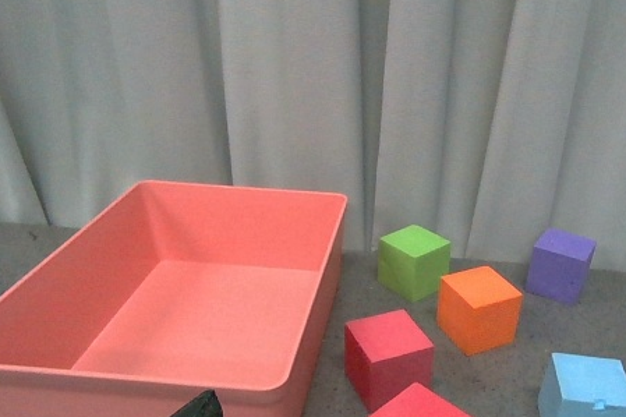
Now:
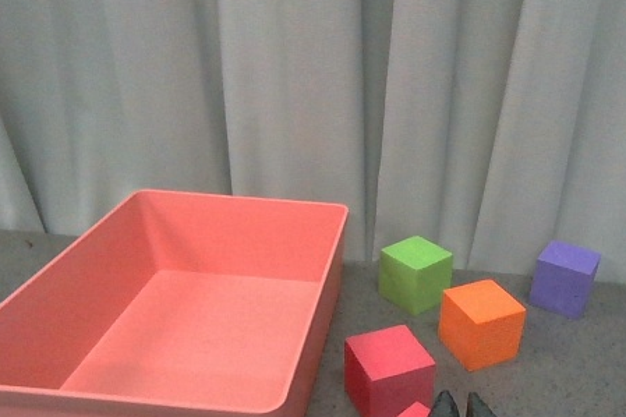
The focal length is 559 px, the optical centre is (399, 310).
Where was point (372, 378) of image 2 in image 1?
[372, 360]
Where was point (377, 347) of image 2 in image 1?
[376, 331]
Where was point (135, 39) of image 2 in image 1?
[137, 33]
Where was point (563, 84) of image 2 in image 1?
[558, 74]
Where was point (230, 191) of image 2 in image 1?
[231, 182]
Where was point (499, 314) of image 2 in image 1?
[497, 300]
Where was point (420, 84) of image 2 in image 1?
[417, 75]
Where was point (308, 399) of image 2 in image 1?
[310, 382]
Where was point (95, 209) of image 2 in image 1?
[98, 201]
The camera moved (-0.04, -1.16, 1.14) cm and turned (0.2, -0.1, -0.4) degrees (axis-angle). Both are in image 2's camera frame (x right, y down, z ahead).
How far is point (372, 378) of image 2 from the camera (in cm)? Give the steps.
Same point in image 1: (372, 360)
Lens distortion: small
With the camera's turn undone = (372, 360) rotated by (-0.2, 0.1, 0.4) degrees = (373, 362)
Parallax in y = 362 - 378 = -16 px
Pixels from centre = 362 - 310 = 52 px
Depth = (focal length * move down - pixels from centre * move ahead) / parallax = (559 * (-1.16) - 52 * 1.14) / (-16) = (-648.44 - 59.28) / (-16) = -707.72 / (-16) = 44.2 cm
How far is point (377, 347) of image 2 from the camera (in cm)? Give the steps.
Same point in image 1: (376, 331)
Lens distortion: small
With the camera's turn undone = (376, 331) rotated by (-0.2, 0.1, 0.4) degrees = (377, 333)
Parallax in y = 333 - 347 = -14 px
Pixels from centre = 333 - 310 = 23 px
Depth = (focal length * move down - pixels from centre * move ahead) / parallax = (559 * (-1.16) - 23 * 1.14) / (-14) = (-648.44 - 26.22) / (-14) = -674.66 / (-14) = 48.2 cm
